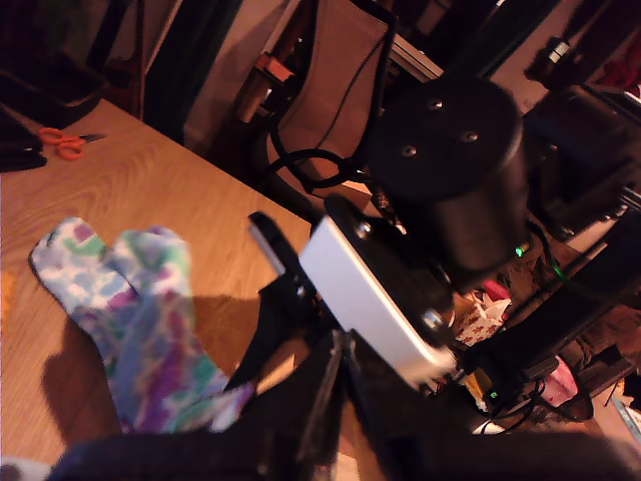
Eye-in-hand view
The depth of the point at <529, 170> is 0.237 metres.
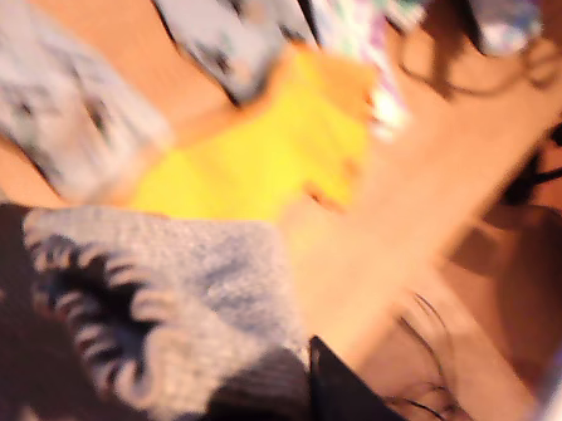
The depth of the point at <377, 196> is 0.376 metres.
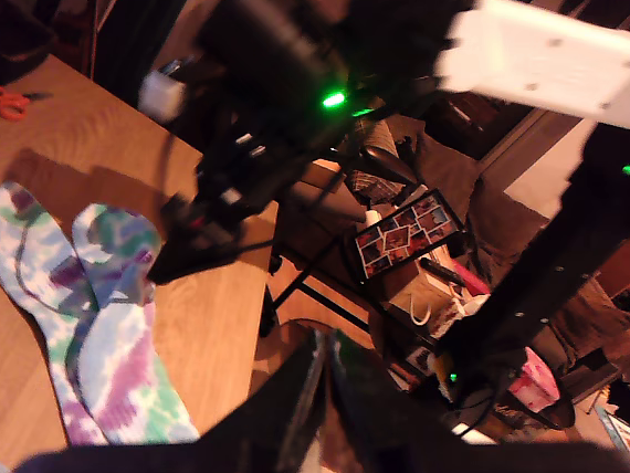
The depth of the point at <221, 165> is 0.348 metres.
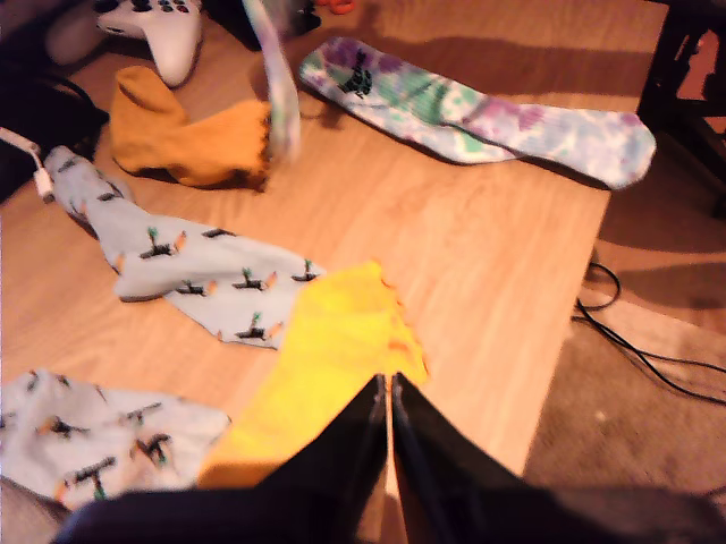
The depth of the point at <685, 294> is 1.260 metres.
